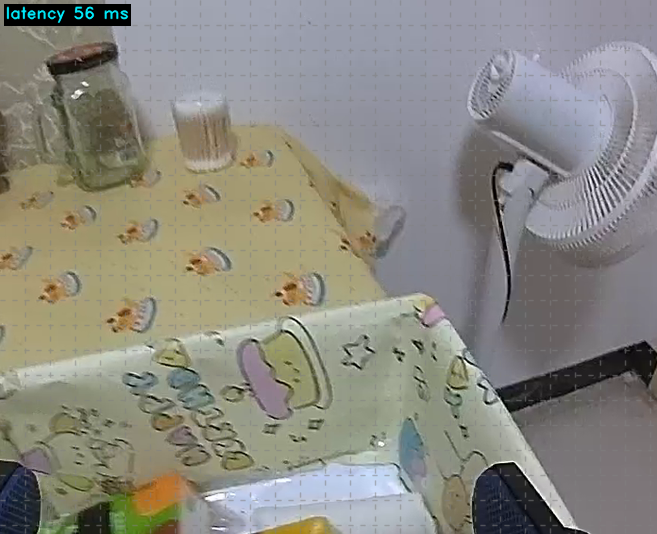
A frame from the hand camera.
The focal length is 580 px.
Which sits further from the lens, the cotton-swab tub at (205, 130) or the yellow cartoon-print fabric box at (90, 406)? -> cotton-swab tub
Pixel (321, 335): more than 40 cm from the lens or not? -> No
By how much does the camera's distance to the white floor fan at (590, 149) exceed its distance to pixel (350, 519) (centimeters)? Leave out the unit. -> 40.2
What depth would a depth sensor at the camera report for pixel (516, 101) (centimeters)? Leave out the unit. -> 58.6
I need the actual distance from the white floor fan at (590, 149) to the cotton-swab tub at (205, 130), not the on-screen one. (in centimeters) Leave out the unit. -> 42.8
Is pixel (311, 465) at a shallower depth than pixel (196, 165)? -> Yes
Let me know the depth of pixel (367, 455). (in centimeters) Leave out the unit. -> 25.9
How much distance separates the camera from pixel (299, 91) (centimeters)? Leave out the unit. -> 69.4
